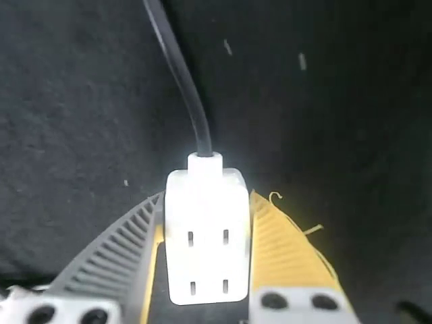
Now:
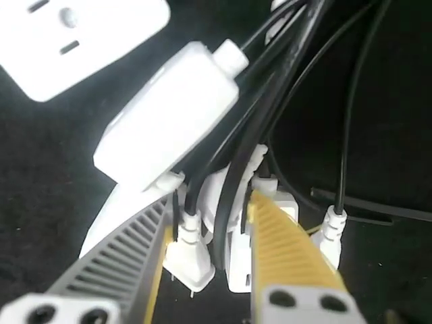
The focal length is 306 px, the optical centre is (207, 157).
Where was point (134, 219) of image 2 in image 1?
on the gripper
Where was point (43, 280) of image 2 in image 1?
out of view
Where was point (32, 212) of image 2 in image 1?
out of view
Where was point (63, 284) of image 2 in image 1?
on the gripper
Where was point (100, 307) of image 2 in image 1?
on the gripper
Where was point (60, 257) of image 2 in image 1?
out of view
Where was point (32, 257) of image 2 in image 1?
out of view
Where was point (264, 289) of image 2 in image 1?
on the gripper
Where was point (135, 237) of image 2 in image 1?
on the gripper
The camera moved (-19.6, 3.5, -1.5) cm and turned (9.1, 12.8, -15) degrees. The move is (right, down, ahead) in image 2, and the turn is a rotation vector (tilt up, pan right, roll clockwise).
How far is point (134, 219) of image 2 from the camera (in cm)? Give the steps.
In image 1: it moves with the camera, so can't triangulate
Depth ≈ 10.7 cm
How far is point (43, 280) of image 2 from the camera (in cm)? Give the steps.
In image 1: out of view, so can't triangulate
Depth ≈ 16.2 cm
